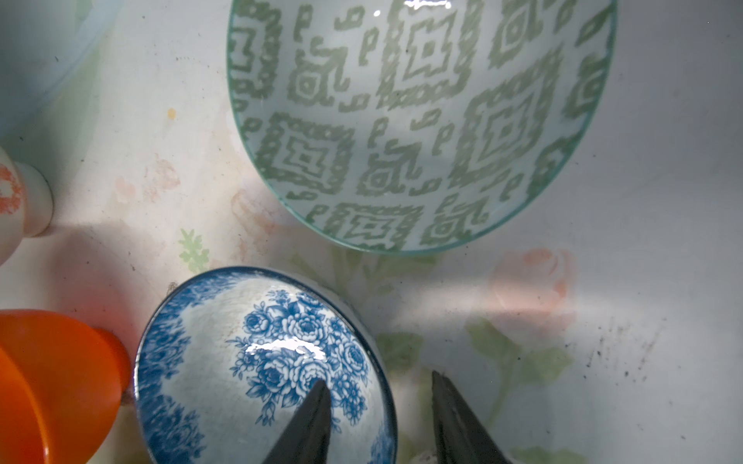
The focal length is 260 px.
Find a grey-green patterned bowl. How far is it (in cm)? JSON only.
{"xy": [414, 111], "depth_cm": 12.9}
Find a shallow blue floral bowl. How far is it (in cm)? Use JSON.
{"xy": [246, 334], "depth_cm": 15.0}
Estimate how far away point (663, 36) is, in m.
0.114
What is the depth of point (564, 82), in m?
0.083
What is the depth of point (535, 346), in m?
0.138
